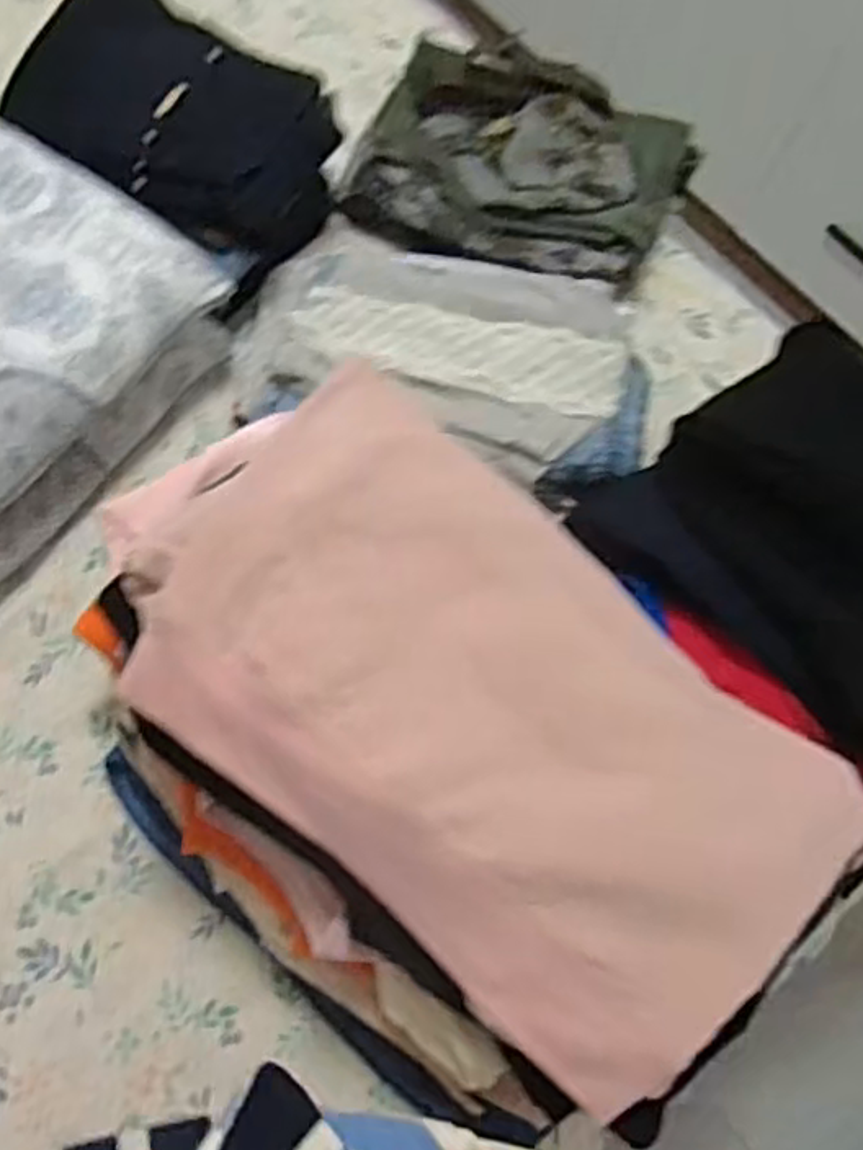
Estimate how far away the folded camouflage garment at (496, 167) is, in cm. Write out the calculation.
Endpoints: (373, 117), (663, 231)
True size: about 36.4 cm
Size in pixels = sqrt((663 - 373)^2 + (231 - 117)^2) = 312 px
Focal length: about 990 px
Depth = focal length * true size / size in pixels = 990 * 36.4 / 312 = 115.5 cm
